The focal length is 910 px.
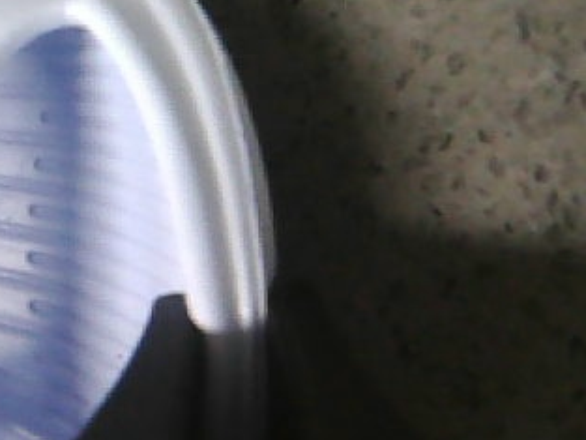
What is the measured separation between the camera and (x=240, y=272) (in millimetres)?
107

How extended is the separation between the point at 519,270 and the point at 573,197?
1.2cm

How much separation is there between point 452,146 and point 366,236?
0.020 m

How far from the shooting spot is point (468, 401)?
0.134m

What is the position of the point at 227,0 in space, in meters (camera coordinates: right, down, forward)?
(-0.011, -0.038, 0.156)

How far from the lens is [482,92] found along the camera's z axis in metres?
0.131

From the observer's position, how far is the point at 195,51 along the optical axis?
0.114 meters

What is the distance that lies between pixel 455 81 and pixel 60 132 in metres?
0.064

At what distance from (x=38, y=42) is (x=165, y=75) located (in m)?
0.043

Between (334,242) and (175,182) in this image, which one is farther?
(334,242)

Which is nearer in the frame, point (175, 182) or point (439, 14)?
point (175, 182)

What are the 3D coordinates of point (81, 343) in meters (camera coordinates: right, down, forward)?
(-0.034, 0.020, 0.149)

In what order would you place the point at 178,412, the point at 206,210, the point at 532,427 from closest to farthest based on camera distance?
the point at 178,412, the point at 206,210, the point at 532,427

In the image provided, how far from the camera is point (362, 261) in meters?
0.143

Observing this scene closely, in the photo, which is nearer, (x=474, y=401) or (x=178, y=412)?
(x=178, y=412)

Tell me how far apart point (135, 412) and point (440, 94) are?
7.0cm

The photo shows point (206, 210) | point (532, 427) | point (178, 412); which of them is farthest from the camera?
point (532, 427)

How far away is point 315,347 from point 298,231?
0.171ft

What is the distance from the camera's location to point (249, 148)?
0.372ft

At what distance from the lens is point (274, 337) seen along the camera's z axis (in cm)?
10.1

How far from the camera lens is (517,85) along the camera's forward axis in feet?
0.421

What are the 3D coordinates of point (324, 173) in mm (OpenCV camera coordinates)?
(5, -7, 146)

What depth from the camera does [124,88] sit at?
0.460ft
